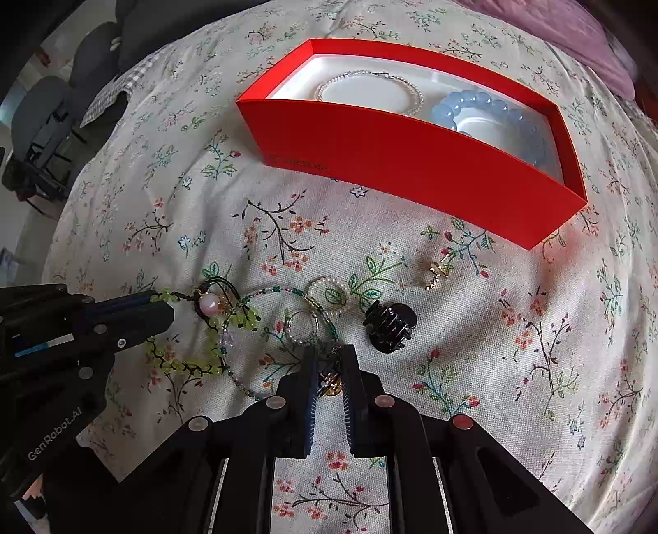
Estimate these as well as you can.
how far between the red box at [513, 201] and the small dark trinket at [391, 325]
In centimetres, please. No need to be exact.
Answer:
8
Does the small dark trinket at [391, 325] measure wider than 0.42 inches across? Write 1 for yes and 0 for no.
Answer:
1
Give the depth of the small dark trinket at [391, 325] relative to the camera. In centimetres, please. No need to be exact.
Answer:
11
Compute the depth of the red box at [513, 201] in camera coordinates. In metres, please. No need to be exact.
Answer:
0.09
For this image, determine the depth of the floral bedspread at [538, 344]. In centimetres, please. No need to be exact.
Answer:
10
